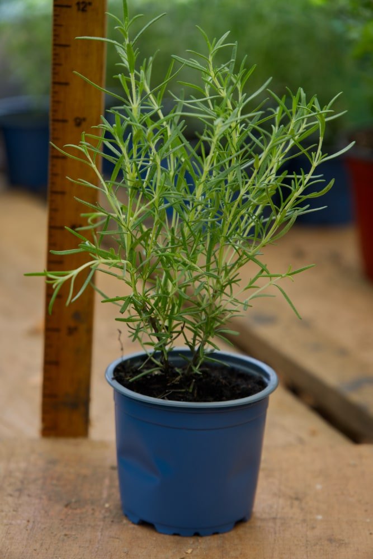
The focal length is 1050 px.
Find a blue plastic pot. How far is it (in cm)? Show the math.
Position in the image: (189, 453)
Edge pixels: (139, 522), (255, 359)
Size in pixels = √((255 - 139)² + (522 - 359)²) = 200 px
True size ≈ 12.6 cm
Distance = focal length × true size / size in pixels = 1050 × 12.6 / 200 = 66.2 cm
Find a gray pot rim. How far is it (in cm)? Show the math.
Position in the image: (224, 356)
Edge pixels: (108, 383), (278, 379)
Size in pixels = √((278 - 108)² + (383 - 379)²) = 170 px
True size ≈ 10.9 cm
Distance = focal length × true size / size in pixels = 1050 × 10.9 / 170 = 67.3 cm
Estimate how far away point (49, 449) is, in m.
0.784
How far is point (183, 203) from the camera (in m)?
0.632
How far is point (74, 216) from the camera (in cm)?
77.4
